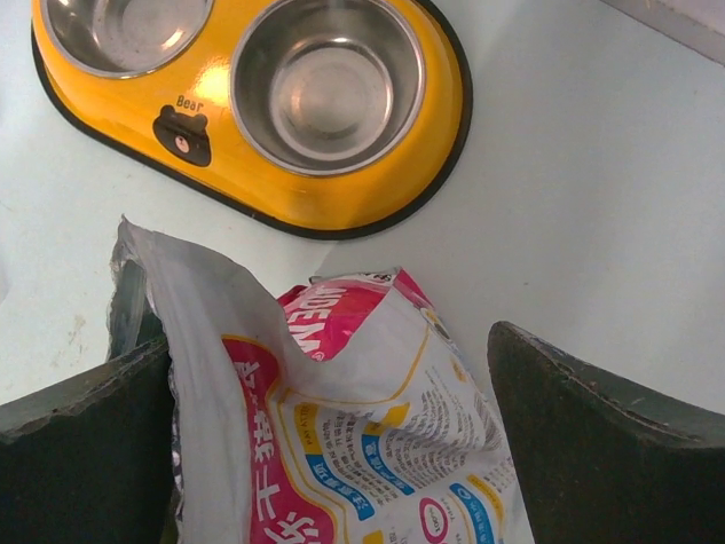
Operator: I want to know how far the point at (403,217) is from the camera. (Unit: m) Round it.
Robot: Maybe 0.38 m.
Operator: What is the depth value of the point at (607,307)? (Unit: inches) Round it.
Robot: That's 14 in.
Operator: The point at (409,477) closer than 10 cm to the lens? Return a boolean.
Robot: false
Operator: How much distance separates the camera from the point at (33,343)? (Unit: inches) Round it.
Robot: Around 16 in.
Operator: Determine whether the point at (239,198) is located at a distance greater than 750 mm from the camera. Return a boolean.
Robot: false
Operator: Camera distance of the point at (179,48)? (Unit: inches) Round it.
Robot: Roughly 14 in from the viewpoint.
